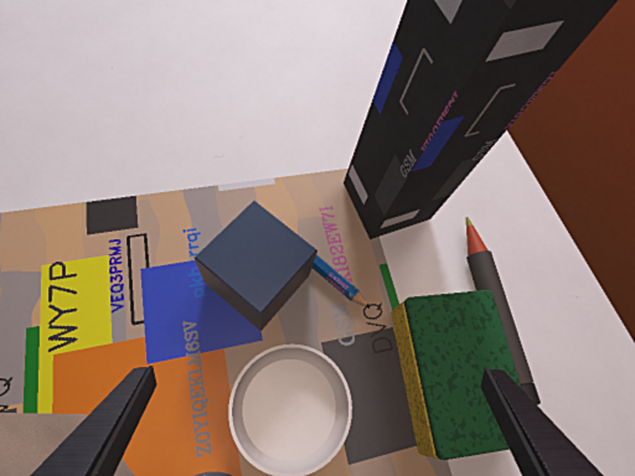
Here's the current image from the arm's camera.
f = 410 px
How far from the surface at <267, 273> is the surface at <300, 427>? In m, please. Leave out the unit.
0.10

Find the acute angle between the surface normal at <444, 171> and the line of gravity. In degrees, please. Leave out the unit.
90

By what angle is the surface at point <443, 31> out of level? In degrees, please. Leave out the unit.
90

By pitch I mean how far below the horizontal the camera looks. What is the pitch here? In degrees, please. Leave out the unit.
65

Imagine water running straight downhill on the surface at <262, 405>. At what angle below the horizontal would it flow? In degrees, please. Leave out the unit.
0

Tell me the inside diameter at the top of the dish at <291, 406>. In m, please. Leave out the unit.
0.07

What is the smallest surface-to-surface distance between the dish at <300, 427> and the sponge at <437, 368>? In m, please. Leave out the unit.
0.04

